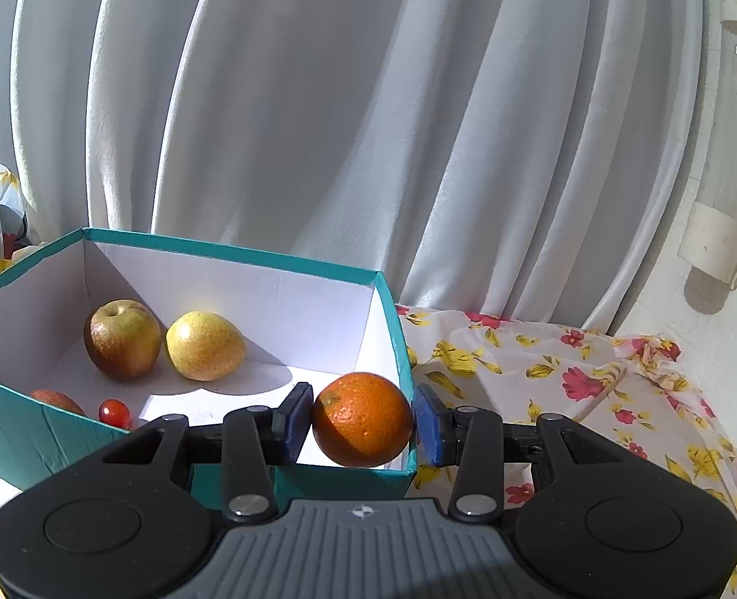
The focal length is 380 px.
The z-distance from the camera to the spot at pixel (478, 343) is 47.0 centimetres.
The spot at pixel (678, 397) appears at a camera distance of 40.4 centimetres.
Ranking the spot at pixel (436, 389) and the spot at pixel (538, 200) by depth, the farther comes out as the spot at pixel (538, 200).
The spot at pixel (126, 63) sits 32.2 centimetres from the camera.
